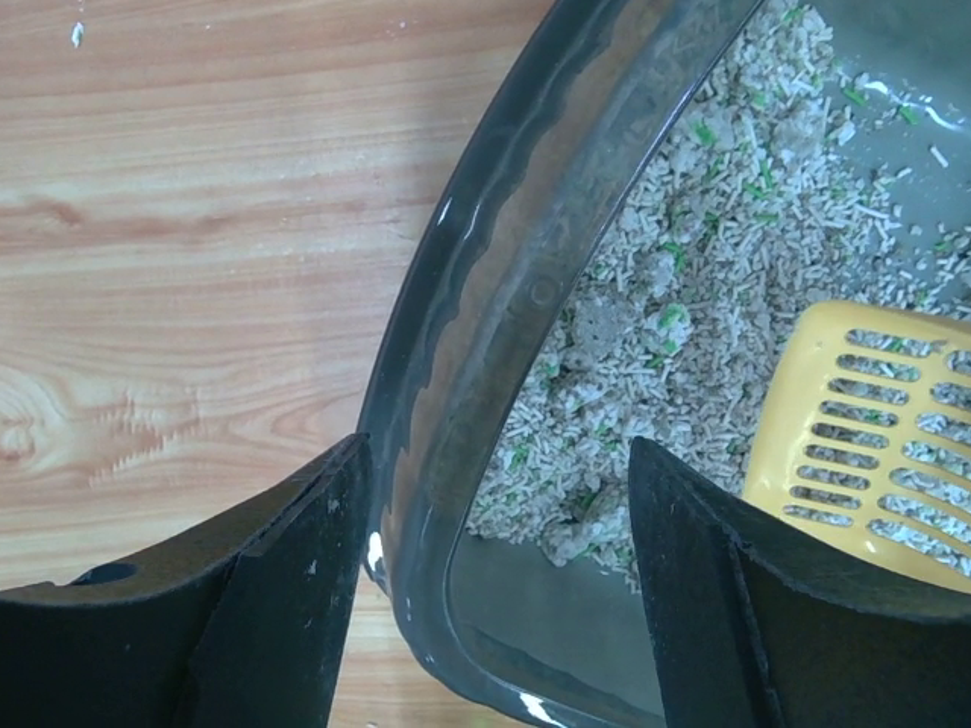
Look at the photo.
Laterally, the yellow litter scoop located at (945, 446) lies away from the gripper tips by 6.9 inches to the right.
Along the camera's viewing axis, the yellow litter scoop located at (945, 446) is 10.0 inches out.
